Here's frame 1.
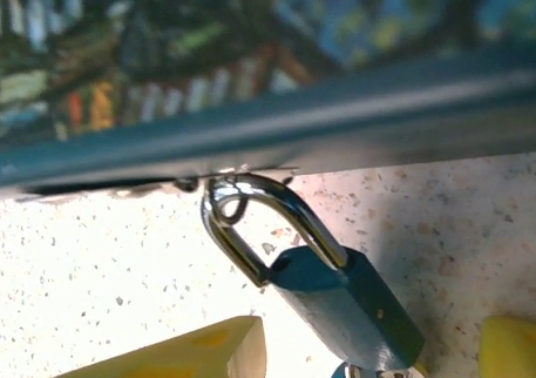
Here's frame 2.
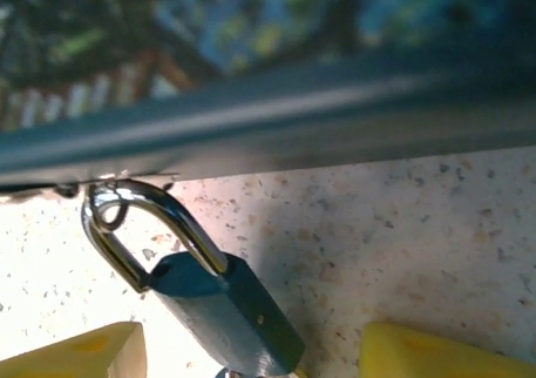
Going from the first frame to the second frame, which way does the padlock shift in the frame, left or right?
Left
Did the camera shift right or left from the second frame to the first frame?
Left
